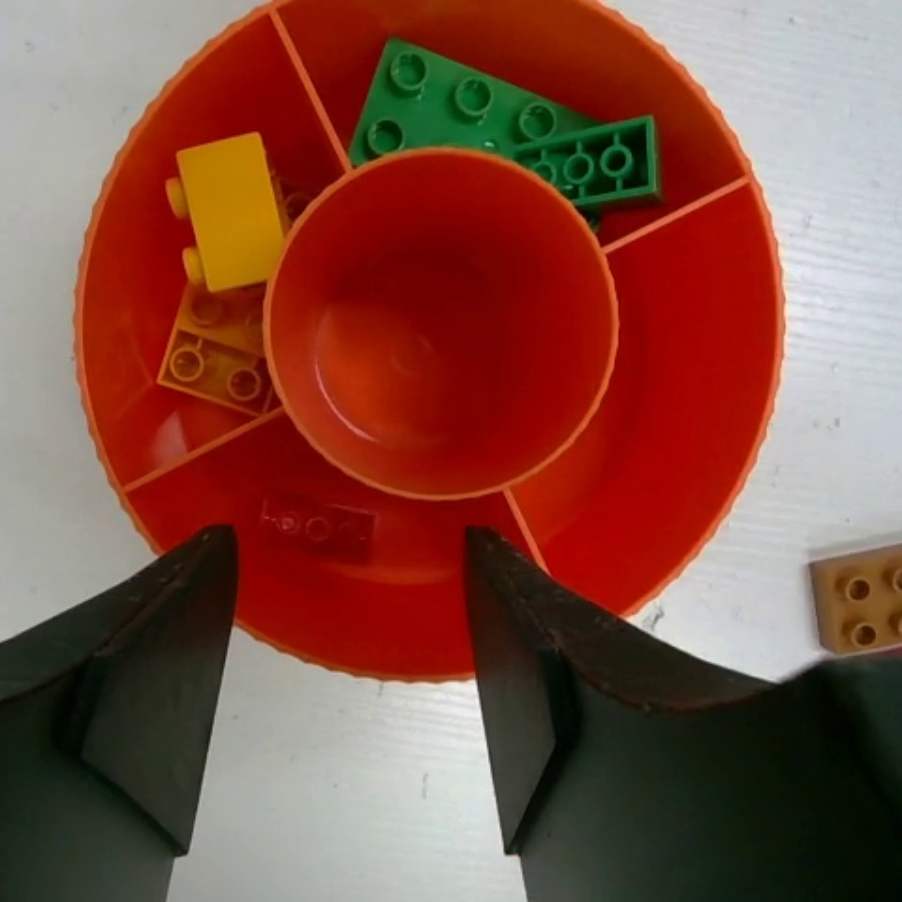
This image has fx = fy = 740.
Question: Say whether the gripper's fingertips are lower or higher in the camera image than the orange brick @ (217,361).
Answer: In the camera image, the gripper's fingertips appear lower than the orange brick @ (217,361).

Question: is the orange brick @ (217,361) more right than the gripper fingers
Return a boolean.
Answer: false

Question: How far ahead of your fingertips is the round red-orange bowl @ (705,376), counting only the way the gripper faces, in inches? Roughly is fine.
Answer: 2 inches from the fingertips.

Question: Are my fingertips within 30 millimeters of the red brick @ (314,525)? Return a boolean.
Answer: false

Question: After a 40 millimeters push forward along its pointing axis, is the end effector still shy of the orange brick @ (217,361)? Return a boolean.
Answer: true

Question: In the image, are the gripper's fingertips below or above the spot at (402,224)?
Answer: In the image, the gripper's fingertips are below the spot at (402,224).

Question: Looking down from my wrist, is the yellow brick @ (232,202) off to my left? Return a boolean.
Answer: true

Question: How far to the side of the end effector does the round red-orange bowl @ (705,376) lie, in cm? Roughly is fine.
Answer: Something like 9 centimeters to the right.

